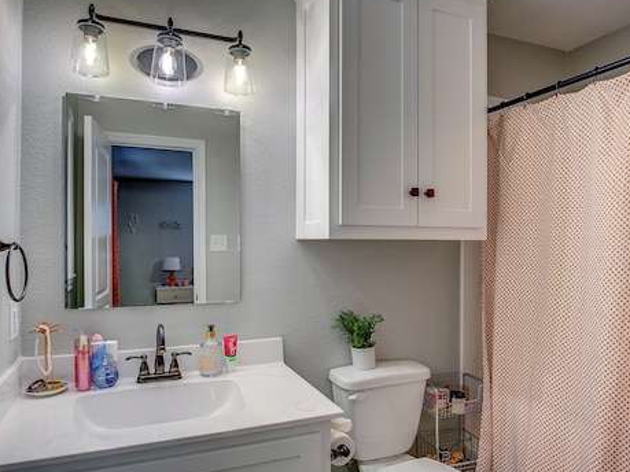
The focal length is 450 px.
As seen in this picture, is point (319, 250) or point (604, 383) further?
point (319, 250)

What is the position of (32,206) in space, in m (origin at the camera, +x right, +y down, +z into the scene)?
(-0.94, -0.10, 1.50)

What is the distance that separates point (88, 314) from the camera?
61.3 inches

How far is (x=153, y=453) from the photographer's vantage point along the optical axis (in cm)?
112

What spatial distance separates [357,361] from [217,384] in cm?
57

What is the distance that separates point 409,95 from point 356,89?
21 centimetres

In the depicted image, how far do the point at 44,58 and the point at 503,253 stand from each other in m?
1.86

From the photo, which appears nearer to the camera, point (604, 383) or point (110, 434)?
point (110, 434)

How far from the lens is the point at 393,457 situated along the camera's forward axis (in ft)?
5.93

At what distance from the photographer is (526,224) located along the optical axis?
1769 mm

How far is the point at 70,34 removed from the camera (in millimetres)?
1534

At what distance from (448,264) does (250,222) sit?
0.97m

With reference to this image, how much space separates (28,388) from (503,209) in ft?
6.05

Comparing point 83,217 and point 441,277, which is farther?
point 441,277

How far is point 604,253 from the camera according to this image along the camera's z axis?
1.44 meters

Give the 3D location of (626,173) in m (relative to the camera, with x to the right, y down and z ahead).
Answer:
(0.99, -0.20, 1.40)

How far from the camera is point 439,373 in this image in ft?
6.87

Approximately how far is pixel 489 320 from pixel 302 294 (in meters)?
0.84

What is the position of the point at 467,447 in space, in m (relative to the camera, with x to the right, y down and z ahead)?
(0.73, 1.01, 2.13)

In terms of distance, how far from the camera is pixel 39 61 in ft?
4.91

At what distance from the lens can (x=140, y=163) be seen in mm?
1620

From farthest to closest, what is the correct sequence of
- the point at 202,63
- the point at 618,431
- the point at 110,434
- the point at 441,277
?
the point at 441,277 > the point at 202,63 > the point at 618,431 > the point at 110,434

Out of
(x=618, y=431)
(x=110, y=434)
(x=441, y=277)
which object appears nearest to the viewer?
(x=110, y=434)
